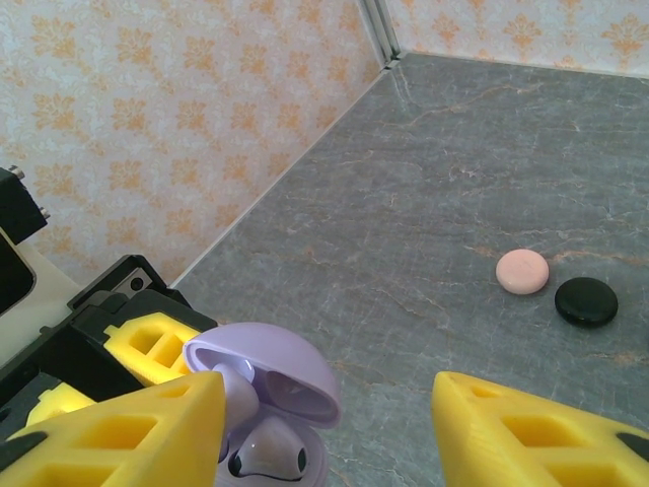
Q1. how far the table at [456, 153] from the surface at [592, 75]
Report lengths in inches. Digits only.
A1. 8.1

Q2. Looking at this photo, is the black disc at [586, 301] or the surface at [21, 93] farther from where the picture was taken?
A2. surface at [21, 93]

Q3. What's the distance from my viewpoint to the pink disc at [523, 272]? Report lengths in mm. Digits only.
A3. 401

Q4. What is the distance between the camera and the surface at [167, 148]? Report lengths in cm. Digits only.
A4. 64.7

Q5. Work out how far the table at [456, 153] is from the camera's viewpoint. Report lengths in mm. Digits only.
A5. 559

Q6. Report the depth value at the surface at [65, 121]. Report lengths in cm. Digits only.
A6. 54.6

